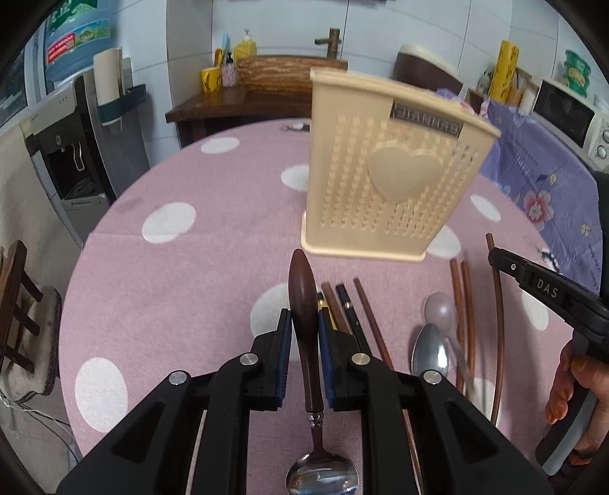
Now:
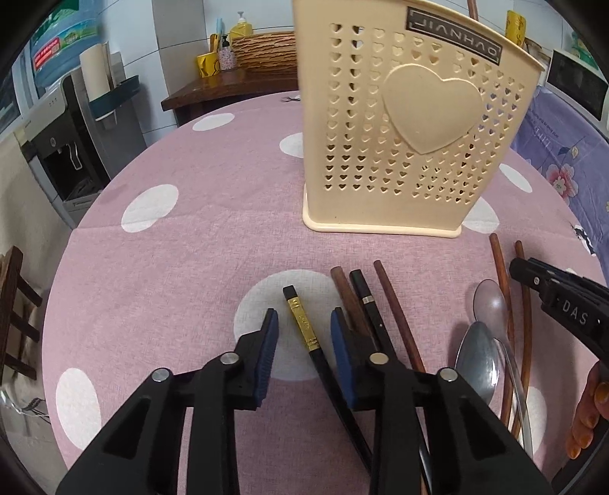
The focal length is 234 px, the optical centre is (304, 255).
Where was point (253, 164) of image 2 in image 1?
[259, 193]
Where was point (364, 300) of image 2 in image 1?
[346, 305]
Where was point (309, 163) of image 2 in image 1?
[311, 206]
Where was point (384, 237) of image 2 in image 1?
[362, 260]
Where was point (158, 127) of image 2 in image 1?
[159, 137]
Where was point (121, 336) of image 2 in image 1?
[150, 330]
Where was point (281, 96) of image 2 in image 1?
[281, 124]
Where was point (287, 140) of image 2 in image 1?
[287, 173]
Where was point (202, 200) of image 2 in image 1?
[218, 222]
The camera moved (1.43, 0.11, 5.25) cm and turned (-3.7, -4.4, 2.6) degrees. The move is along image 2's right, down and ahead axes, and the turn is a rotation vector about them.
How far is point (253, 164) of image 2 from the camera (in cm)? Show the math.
Match in image 1: (259, 193)
Lens distortion: too large to triangulate
Depth by eye ≈ 22.2 cm
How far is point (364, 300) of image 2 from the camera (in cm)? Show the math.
Match in image 1: (346, 305)
Lens distortion: small
With the camera's turn undone = (346, 305) rotated by (3.7, 4.4, -2.6) degrees = (366, 288)
Parallax in y = 288 − 300 = -12 px
Pixels from centre = 288 − 255 = 33 px
Depth = (focal length × move down − pixels from centre × move ahead) ÷ parallax = (234 × 0.11 − 33 × 5.25) ÷ (-12) = (25.74 − 173.25) ÷ (-12) = -147.51 ÷ (-12) = 12.3 cm
